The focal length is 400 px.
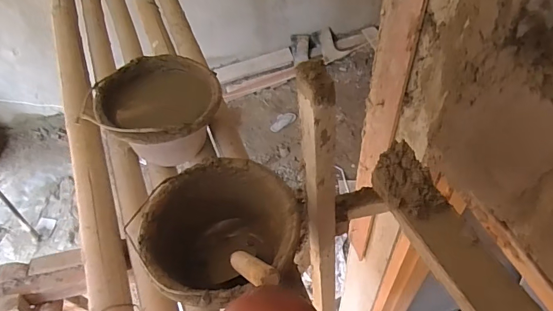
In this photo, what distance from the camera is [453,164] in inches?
26.16

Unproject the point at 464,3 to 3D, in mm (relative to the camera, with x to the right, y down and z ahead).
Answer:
(253, -205, 538)

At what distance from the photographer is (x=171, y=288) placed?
0.577 meters

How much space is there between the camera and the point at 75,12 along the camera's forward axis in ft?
4.591

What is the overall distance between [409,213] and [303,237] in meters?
0.417

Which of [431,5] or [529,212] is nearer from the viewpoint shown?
[529,212]

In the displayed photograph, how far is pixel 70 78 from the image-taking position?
112.2 centimetres

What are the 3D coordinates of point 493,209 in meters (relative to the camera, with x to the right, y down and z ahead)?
(0.325, 0.081, 0.600)

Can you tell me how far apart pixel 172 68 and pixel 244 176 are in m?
0.357

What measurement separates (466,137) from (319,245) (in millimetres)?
332

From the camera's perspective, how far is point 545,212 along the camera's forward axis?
0.503 m

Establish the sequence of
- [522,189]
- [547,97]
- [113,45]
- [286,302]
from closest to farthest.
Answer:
[286,302] → [547,97] → [522,189] → [113,45]

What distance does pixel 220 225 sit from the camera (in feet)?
2.613

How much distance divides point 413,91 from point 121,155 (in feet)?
2.139

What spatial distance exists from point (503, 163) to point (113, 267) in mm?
679

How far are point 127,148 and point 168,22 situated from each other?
570 millimetres

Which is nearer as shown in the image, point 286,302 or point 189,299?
point 286,302

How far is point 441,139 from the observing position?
67.8 centimetres

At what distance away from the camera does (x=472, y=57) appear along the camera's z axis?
0.551m

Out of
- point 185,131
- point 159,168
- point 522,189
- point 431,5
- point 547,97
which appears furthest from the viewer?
point 159,168

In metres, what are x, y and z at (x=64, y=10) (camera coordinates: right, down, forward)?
(-0.719, -0.494, 1.356)

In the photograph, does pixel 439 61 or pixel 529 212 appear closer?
pixel 529 212

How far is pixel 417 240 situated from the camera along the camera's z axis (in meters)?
0.474
